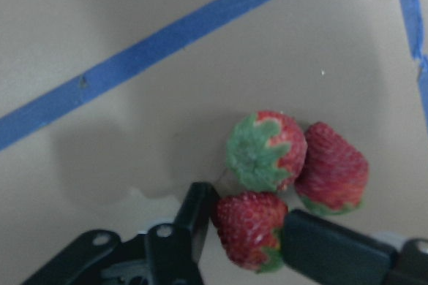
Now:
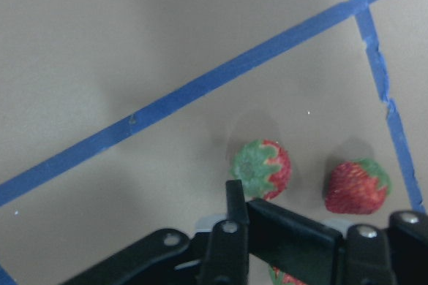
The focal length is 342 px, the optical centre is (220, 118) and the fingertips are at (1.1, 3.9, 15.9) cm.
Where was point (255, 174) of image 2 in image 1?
[259, 163]
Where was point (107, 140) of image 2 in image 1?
[47, 112]
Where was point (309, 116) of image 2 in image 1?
[322, 77]
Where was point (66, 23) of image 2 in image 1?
out of view
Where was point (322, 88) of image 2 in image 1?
[340, 40]
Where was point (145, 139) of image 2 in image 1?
[102, 110]
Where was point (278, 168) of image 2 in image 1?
[286, 148]
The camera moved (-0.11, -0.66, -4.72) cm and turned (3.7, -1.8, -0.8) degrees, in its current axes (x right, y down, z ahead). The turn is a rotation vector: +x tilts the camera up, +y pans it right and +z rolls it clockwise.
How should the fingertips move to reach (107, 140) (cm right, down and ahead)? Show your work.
In image 1: (47, 112)
Lens distortion: small
Corrected for the turn = (47, 112) rotated by (-3.7, 1.8, 0.8) degrees = (60, 132)
Disparity in x = 60 - 107 = -47 px
Pixels from centre = 60 - 220 = -160 px
Depth = (focal length * move right - pixels from centre * move ahead) / disparity = (342 * (-0.11) - (-160) * (-4.72)) / (-47) = (-37.62 - 755.2) / (-47) = -792.82 / (-47) = 16.9 cm
Right of the camera = (x - centre x) * depth / focal length = (107 - 220) * 16.9 / 342 = -5.6 cm
Down from the camera = (y - centre y) * depth / focal length = (140 - 118) * 16.9 / 342 = 1.1 cm
Offset = (right, down, depth) - fingertips = (-5.6, 1.1, 16.9) - (1.1, 3.9, 15.9) = (-6.7, -2.8, 1.0) cm
Between the fingers? no
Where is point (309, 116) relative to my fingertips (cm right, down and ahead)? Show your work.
In image 1: (322, 77)
Lens distortion: small
Corrected for the turn = (322, 77) rotated by (-3.7, 1.8, 0.8) degrees = (334, 100)
Disparity in x = 334 - 309 = 25 px
Pixels from centre = 334 - 220 = 114 px
Depth = (focal length * move right - pixels from centre * move ahead) / disparity = (342 * (-0.11) - 114 * (-4.72)) / 25 = (-37.62 - (-538.08)) / 25 = 500.46 / 25 = 20.0 cm
Right of the camera = (x - centre x) * depth / focal length = (309 - 220) * 20.0 / 342 = 5.2 cm
Down from the camera = (y - centre y) * depth / focal length = (116 - 118) * 20.0 / 342 = -0.1 cm
Offset = (right, down, depth) - fingertips = (5.2, -0.1, 20.0) - (1.1, 3.9, 15.9) = (4.1, -4.0, 4.1) cm
Between the fingers? no
